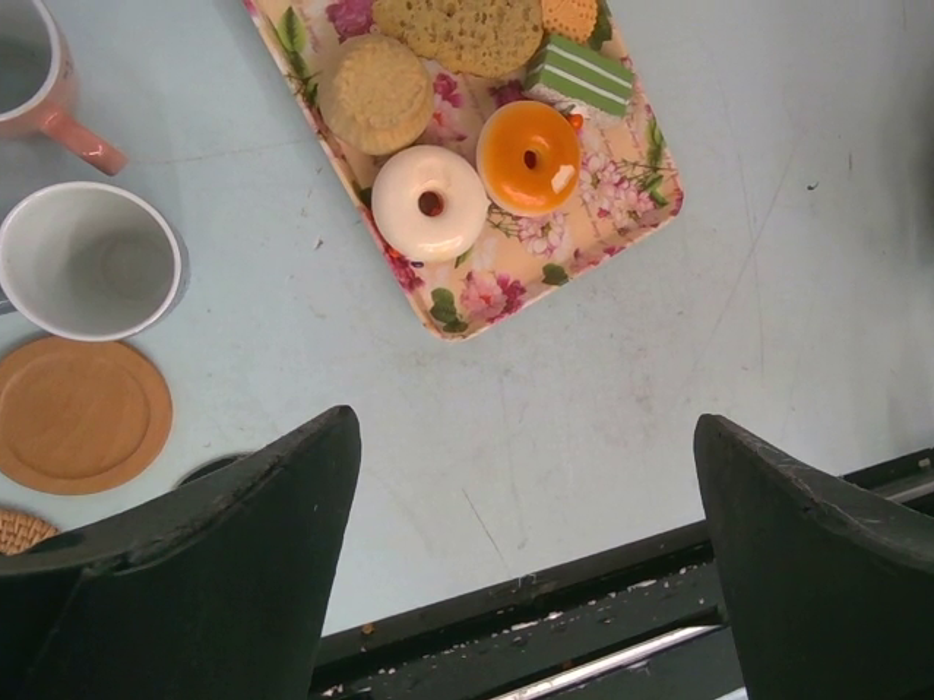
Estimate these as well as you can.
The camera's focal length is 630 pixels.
To avoid the orange round coaster near (73, 398), the gripper should sidestep right.
Since the orange round coaster near (73, 398) won't move, the orange sweet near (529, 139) must go to the left in the image to meet it.
For the orange round coaster near (73, 398) to end up where the white donut near (426, 168) is, the camera-frame move is 7 inches to the right, 5 inches up and 1 inch forward.
For the floral tray near (534, 252) to get to the orange round coaster near (73, 398), it must be dragged across the image to the left.
the on-screen vertical direction for getting the orange round coaster near (73, 398) to the floral tray near (534, 252) is up
